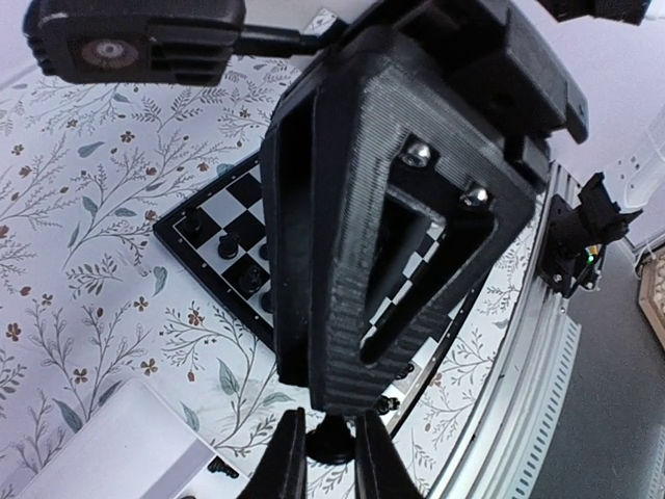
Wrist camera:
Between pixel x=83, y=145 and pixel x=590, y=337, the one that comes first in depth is pixel x=83, y=145.
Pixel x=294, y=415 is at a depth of 8.5 cm.
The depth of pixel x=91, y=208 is 29.1 cm.
